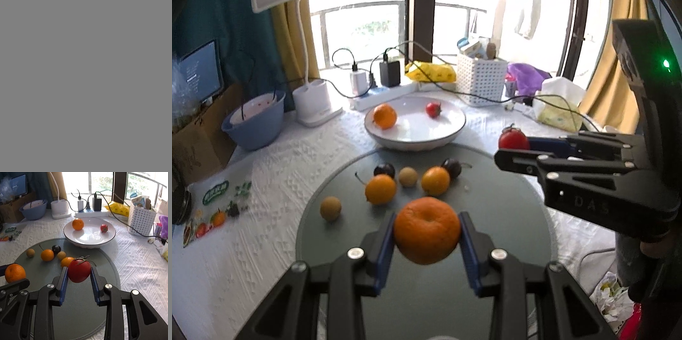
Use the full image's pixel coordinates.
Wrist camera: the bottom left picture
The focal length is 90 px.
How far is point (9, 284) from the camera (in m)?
0.09
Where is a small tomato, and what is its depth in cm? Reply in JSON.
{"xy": [103, 228], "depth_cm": 30.7}
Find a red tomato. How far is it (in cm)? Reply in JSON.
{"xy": [79, 271], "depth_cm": 10.6}
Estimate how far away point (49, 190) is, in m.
0.44
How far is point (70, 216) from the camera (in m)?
0.45
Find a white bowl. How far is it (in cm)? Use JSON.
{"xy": [109, 240], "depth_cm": 24.5}
